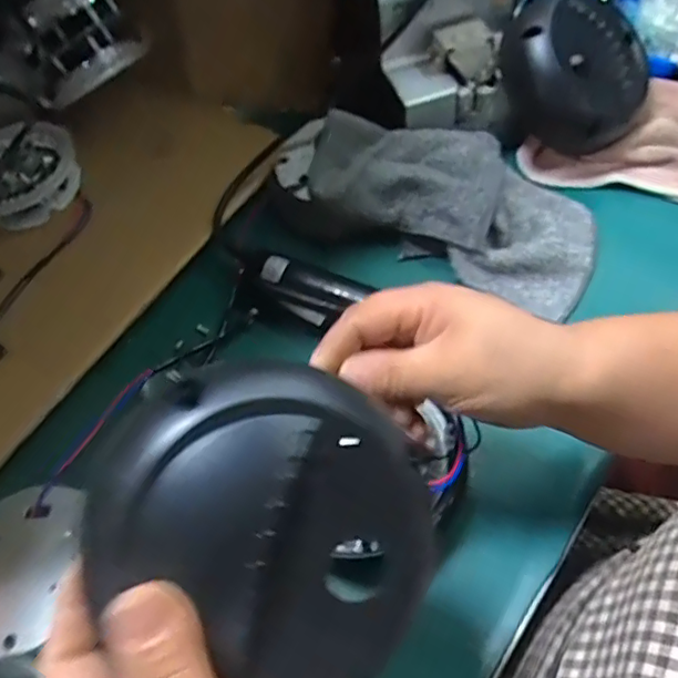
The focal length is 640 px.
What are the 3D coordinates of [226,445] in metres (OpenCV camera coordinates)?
(-0.038, 0.036, 0.220)

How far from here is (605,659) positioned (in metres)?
0.289

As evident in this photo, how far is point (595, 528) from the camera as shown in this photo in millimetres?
576

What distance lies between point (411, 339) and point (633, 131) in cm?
35.8

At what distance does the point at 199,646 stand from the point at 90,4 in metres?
0.564

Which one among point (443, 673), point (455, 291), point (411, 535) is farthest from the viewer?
point (443, 673)

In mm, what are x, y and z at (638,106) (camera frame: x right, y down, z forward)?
(251, -194, 538)

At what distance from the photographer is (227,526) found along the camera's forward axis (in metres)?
0.215

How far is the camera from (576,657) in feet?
1.016

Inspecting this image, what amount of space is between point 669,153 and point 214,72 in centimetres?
42.3

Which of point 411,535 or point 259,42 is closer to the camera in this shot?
point 411,535

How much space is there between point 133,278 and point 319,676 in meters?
0.396

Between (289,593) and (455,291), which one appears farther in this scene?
(455,291)

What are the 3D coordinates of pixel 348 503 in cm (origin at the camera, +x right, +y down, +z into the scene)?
(0.3, 6.0, 23.4)

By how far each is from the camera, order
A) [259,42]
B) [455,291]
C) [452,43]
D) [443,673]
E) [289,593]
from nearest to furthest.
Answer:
[289,593], [455,291], [443,673], [452,43], [259,42]

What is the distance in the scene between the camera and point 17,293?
0.548m

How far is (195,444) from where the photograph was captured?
0.221 m

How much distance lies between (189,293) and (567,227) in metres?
0.315

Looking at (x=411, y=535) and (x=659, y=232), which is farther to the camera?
(x=659, y=232)

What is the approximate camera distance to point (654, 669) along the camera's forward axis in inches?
9.88

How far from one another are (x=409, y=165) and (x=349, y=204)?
0.057 metres

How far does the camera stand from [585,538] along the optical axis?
581 millimetres

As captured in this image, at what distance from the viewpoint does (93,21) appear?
1.892 ft
